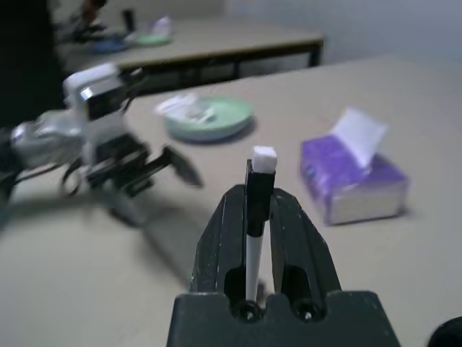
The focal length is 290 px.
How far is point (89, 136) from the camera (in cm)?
29.2
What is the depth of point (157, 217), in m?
0.375
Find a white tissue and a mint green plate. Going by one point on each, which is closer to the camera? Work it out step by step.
White tissue: pixel (362, 133), depth ≈ 37.5 cm
Mint green plate: pixel (143, 40), depth ≈ 138.0 cm
Compare the depths: 37.5 < 138.0
Closer: white tissue
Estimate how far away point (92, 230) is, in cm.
35.3
